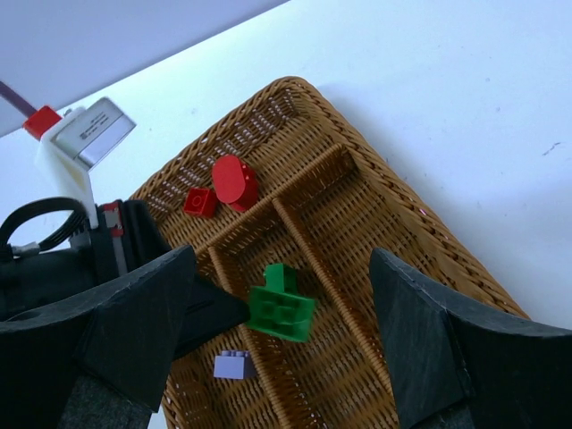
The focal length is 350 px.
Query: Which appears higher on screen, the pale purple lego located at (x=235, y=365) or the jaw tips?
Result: The jaw tips.
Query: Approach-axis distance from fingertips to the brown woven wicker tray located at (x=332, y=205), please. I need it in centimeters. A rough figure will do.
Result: 17 cm.
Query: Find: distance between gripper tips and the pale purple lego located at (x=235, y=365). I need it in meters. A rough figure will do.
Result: 0.22 m.
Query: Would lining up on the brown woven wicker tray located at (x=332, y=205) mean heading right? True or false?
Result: True.
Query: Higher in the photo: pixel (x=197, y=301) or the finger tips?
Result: The finger tips.
